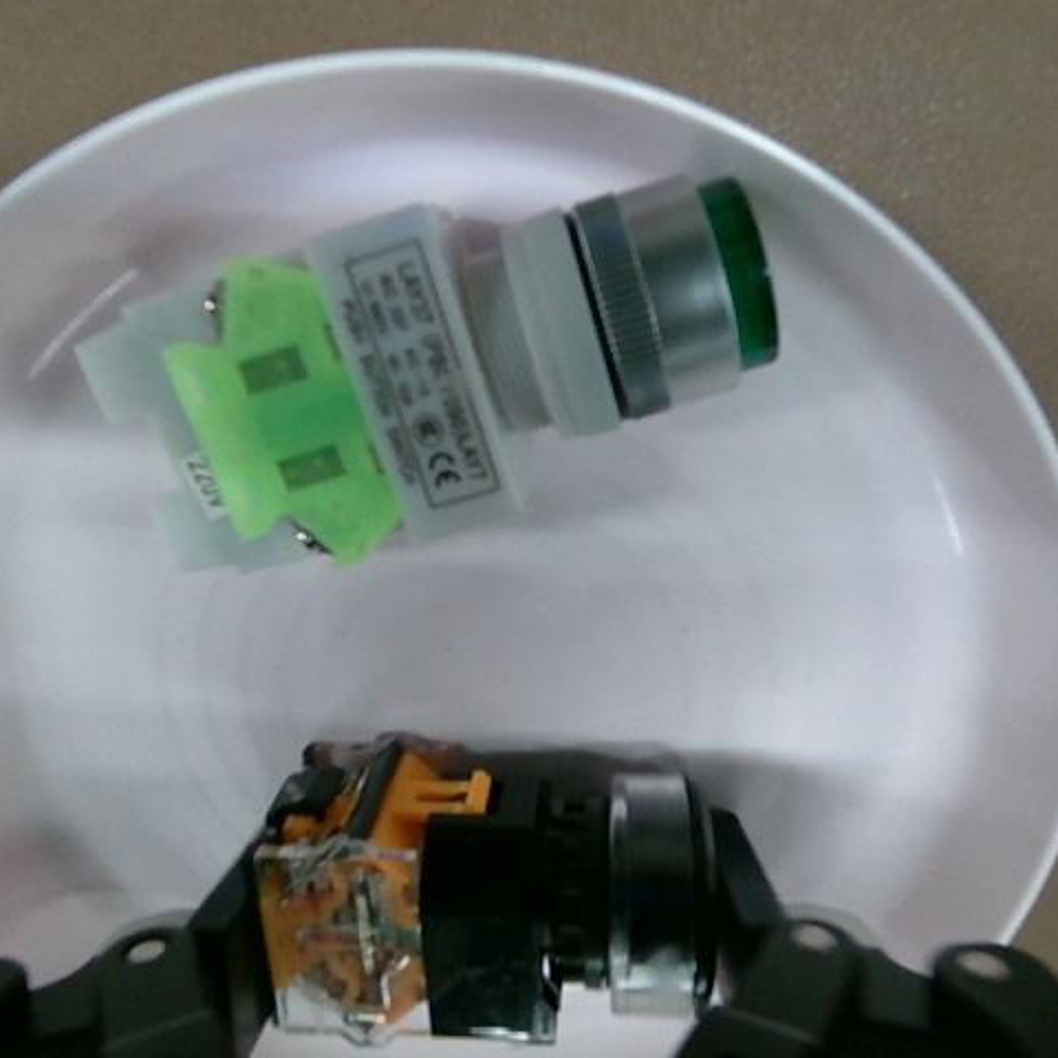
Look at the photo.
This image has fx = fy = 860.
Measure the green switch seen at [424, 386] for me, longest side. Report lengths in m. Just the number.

0.077

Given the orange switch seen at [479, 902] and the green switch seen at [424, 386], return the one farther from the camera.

orange switch

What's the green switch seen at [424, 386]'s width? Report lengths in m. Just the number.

0.036

